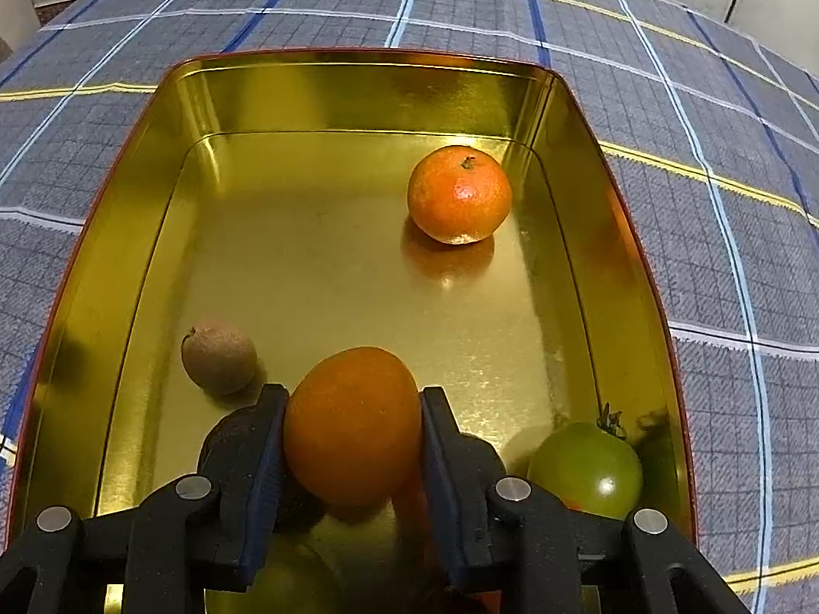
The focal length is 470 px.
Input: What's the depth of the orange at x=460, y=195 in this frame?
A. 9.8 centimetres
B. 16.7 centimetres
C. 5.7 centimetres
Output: B
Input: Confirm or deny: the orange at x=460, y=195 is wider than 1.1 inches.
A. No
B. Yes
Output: B
